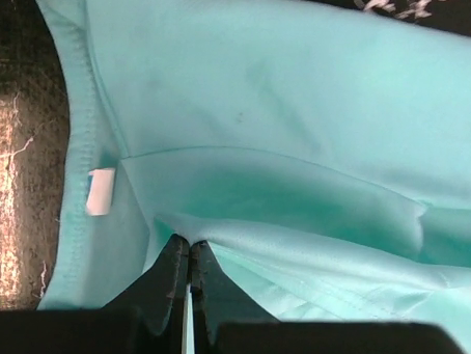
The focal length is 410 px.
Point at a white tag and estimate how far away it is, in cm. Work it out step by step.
Pixel: (102, 179)
Opposite edges: (98, 215), (102, 169)
Size in pixels = √((102 - 98)² + (215 - 169)²) = 46 px
Real size ≈ 2.5 cm
Depth = focal length · real size / size in pixels = 410 · 2.5 / 46 = 22.3 cm
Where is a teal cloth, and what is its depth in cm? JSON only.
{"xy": [341, 147], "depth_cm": 23.0}
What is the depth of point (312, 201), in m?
0.23
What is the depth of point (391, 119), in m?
0.23
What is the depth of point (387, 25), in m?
0.21
